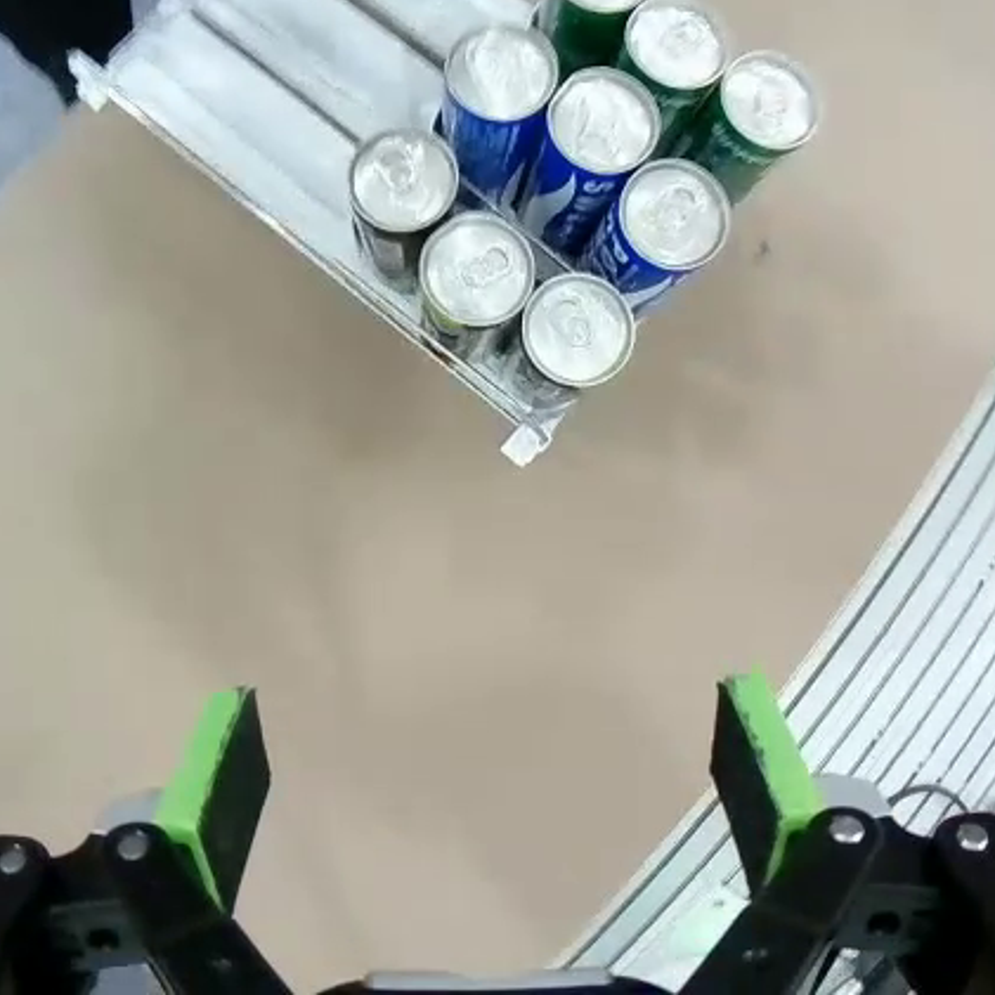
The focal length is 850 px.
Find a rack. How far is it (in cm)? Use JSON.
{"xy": [306, 43], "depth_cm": 49.8}
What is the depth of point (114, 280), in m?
0.488
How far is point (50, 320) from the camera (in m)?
0.484
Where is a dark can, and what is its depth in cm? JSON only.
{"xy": [405, 166], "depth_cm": 37.8}
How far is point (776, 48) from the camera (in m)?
0.526
